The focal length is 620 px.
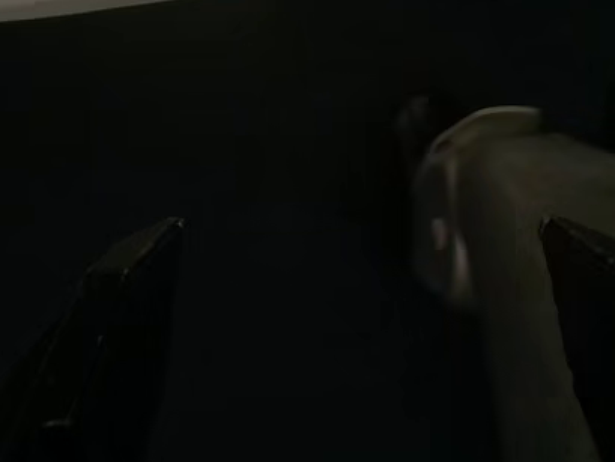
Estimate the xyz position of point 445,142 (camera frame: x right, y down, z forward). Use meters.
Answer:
(0.070, -0.045, 0.307)

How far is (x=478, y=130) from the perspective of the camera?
29.1 centimetres

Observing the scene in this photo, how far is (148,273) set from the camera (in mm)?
91

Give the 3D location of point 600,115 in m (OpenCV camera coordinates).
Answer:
(0.301, -0.119, 0.611)

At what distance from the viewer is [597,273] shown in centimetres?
9.2

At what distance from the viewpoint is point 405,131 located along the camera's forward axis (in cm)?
61.3

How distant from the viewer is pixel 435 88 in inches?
23.98

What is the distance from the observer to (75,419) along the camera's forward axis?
0.071 metres

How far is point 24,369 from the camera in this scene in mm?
75

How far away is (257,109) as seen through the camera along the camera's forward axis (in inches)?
24.66

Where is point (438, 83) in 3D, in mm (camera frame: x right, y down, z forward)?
(133, -150, 609)

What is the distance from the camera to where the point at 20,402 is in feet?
0.231
